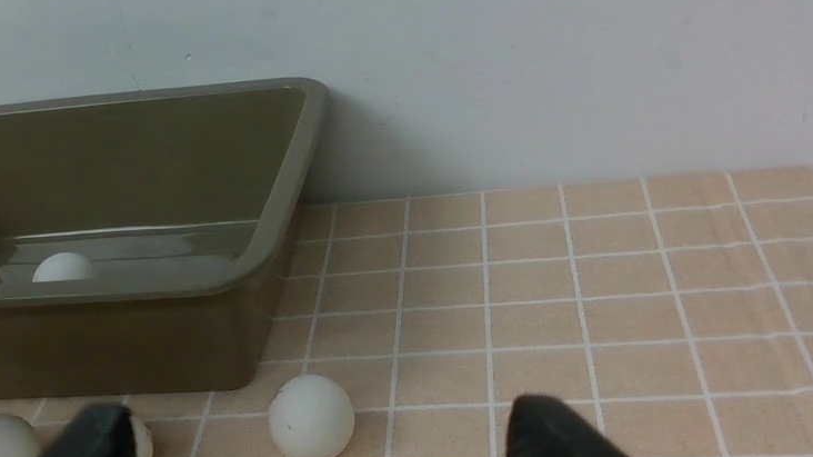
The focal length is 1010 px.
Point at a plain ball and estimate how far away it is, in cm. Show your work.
Pixel: (309, 414)
Edges: (287, 455), (335, 384)
Apparent span = sqrt((335 - 287)**2 + (455 - 384)**2) = 86 px
Real span ~ 3.8 cm
Distance from the camera = focal length * real span / apparent span = 1010 * 3.8 / 86 = 44.6 cm
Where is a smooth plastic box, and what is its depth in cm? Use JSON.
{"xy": [146, 180], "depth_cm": 67.2}
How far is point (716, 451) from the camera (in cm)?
43.1
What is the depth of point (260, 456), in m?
0.48
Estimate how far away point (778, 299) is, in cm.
50.7
